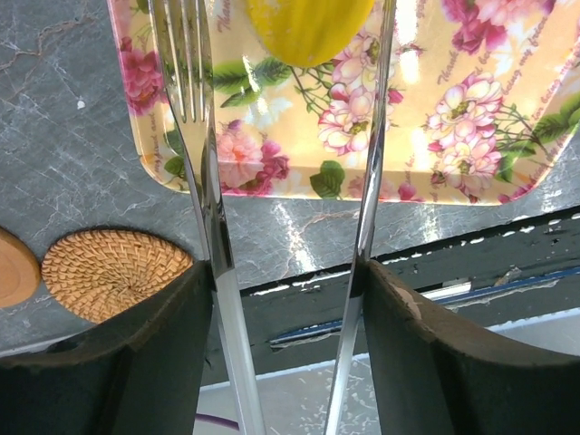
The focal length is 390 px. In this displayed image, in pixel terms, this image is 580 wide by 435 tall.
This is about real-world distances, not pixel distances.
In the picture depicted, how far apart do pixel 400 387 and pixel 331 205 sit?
0.495ft

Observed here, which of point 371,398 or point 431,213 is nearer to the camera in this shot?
point 431,213

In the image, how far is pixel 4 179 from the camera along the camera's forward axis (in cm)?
21.2

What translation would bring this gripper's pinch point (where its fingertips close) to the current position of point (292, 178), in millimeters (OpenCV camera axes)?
(3, -40, 62)

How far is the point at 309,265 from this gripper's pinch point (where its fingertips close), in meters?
0.13

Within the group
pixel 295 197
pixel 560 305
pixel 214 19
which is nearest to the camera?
pixel 214 19

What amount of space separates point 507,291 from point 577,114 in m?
0.16

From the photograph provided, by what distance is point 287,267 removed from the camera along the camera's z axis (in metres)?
0.28

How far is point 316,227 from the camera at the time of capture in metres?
0.25

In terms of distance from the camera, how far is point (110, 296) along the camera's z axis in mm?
277

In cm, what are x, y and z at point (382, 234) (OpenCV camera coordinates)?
(6.1, 1.1, 25.7)

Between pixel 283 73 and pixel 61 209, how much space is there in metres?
0.15

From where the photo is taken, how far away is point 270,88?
0.598ft

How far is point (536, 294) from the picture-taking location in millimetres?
306

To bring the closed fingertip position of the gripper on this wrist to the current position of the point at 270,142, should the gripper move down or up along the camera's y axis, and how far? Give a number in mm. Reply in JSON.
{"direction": "up", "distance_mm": 58}

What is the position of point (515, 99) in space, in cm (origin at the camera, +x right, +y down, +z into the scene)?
(11.2, -5.9, 19.3)

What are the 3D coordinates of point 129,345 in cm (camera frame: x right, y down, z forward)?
(-3.0, 2.4, 7.4)

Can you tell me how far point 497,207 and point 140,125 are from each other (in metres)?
0.21

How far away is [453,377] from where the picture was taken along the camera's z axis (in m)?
0.07

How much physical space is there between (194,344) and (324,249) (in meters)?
0.16

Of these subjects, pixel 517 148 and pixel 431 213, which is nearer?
pixel 517 148

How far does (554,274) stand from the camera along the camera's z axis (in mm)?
294

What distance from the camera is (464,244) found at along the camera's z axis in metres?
0.27

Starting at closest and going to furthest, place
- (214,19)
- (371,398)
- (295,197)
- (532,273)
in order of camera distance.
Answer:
(214,19) → (295,197) → (532,273) → (371,398)

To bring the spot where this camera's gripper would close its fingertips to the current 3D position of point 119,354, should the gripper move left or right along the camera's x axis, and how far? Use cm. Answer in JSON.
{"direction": "left", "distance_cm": 2.8}

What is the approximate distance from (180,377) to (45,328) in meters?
0.27
